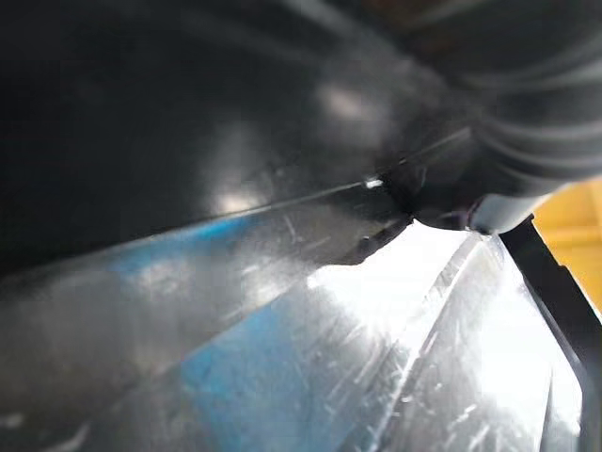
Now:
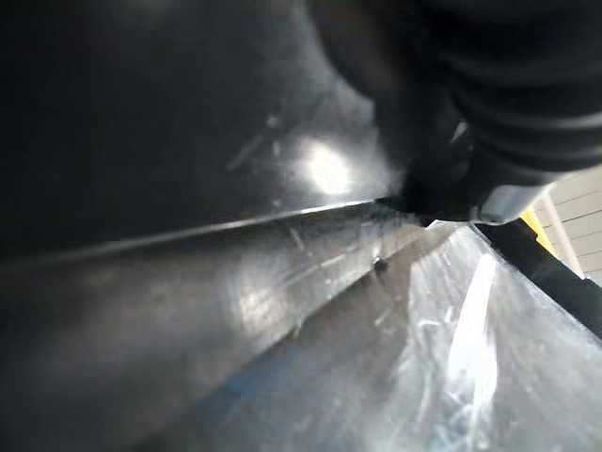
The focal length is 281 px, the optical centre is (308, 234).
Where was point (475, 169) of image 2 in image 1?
on the gripper
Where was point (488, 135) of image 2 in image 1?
on the gripper
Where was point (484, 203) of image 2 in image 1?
on the gripper
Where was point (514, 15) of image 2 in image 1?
on the gripper
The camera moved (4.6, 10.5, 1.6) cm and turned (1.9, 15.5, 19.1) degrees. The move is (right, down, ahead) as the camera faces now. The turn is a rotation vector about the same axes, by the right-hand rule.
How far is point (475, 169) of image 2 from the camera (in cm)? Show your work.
Match in image 1: it moves with the camera, so can't triangulate
Depth ≈ 8.0 cm
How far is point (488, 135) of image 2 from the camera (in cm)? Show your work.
Match in image 1: it moves with the camera, so can't triangulate
Depth ≈ 6.7 cm
